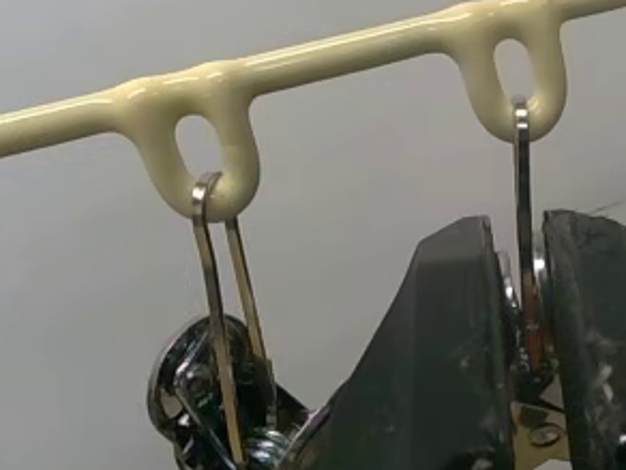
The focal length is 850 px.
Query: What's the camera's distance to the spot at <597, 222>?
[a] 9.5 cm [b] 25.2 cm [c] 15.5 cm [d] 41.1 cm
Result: [a] 9.5 cm
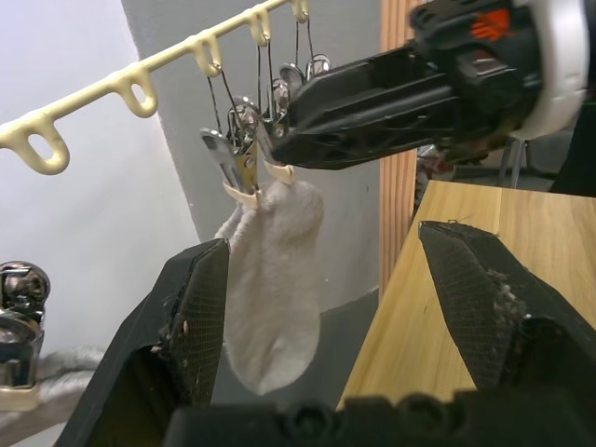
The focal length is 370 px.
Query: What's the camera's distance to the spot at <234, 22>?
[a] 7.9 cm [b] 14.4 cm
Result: [b] 14.4 cm
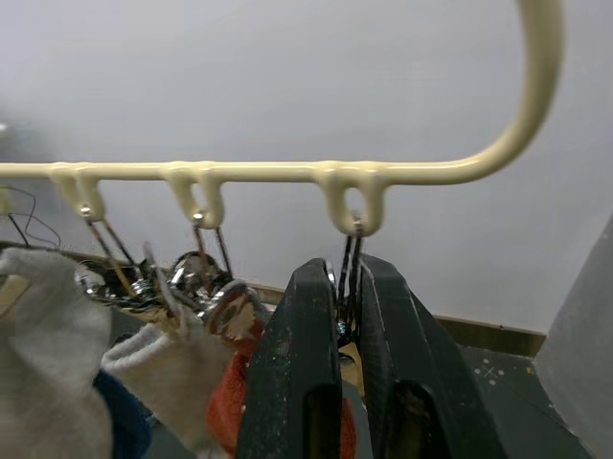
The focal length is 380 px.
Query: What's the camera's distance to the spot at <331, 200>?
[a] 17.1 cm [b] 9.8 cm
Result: [b] 9.8 cm
